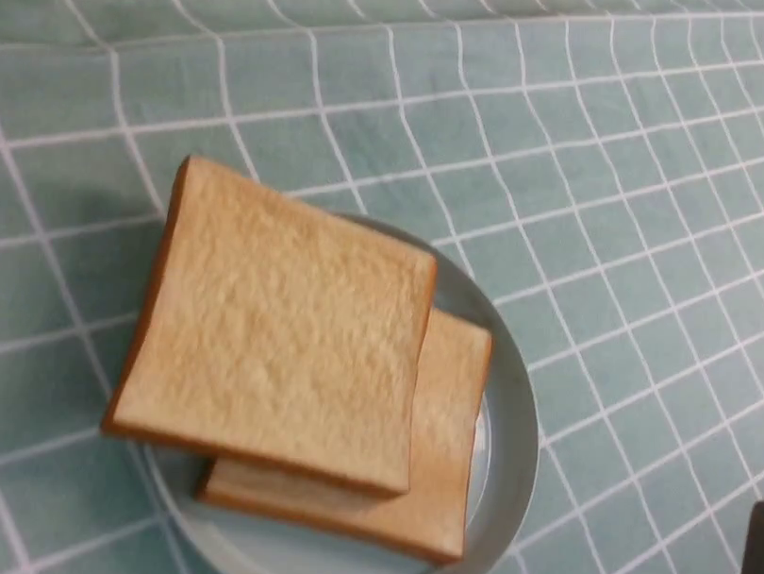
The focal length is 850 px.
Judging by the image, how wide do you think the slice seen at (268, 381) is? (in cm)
11.2
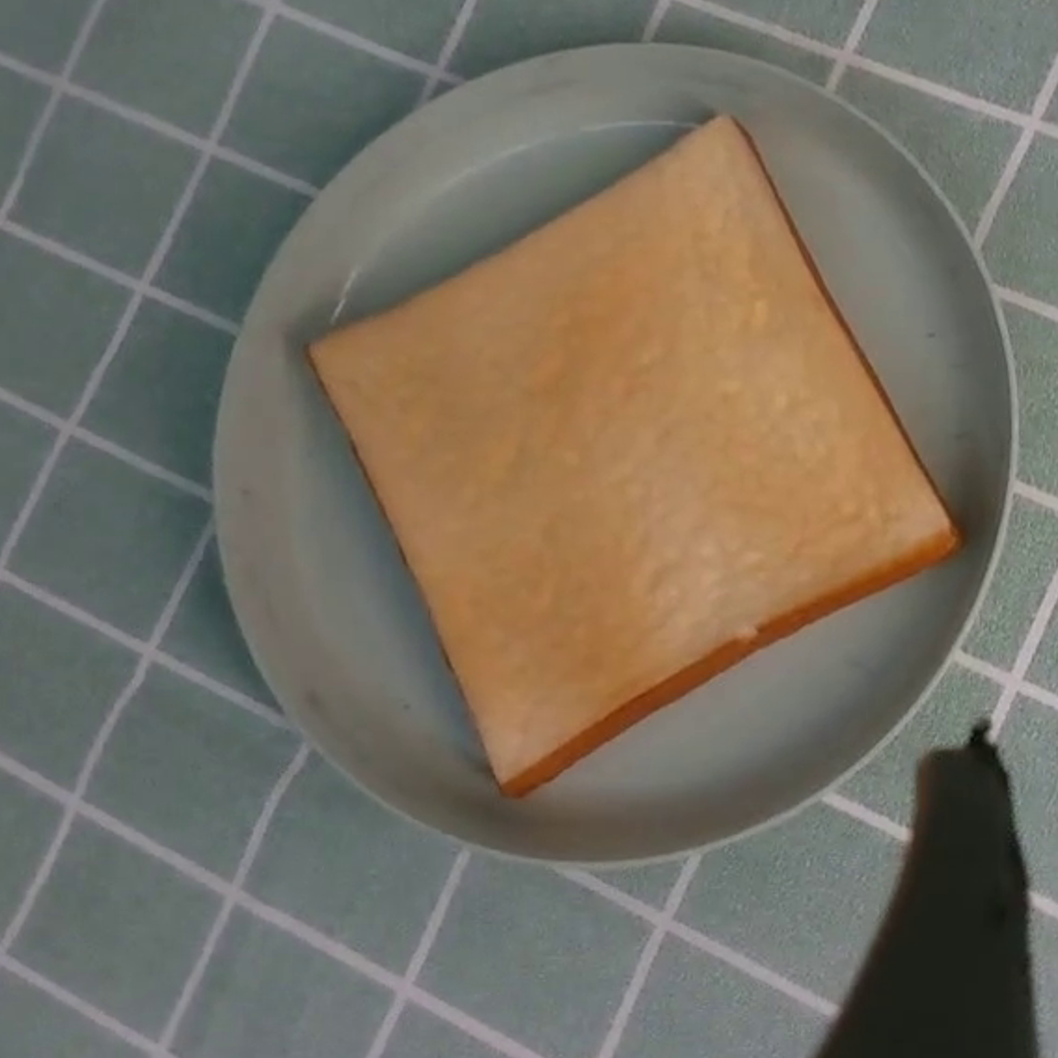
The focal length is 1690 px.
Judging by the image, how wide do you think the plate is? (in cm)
19.4
